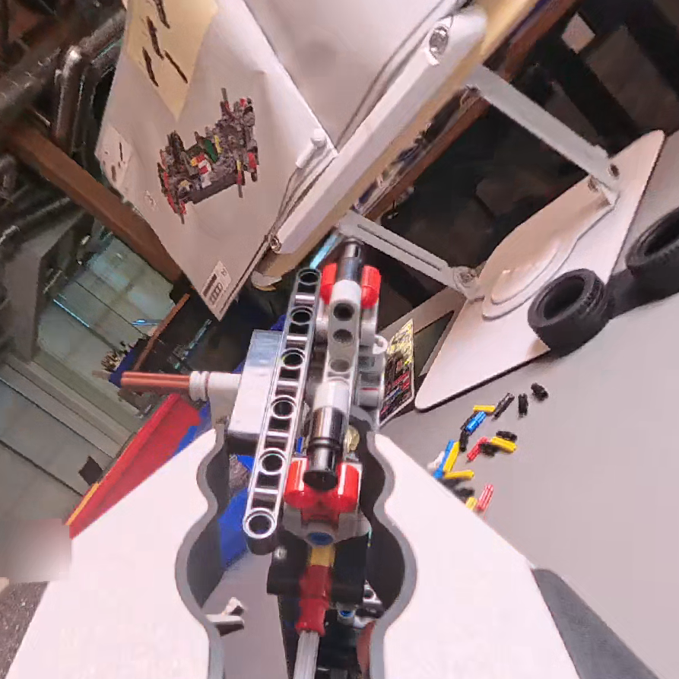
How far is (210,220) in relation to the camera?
56.2cm

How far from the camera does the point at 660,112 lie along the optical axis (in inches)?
85.55

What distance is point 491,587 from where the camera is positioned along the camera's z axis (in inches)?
3.32

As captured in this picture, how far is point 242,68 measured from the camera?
1.524 ft

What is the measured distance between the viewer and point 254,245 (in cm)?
53.3

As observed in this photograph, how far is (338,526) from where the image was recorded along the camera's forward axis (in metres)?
0.13

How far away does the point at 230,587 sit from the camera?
21.84 inches

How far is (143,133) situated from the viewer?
576mm
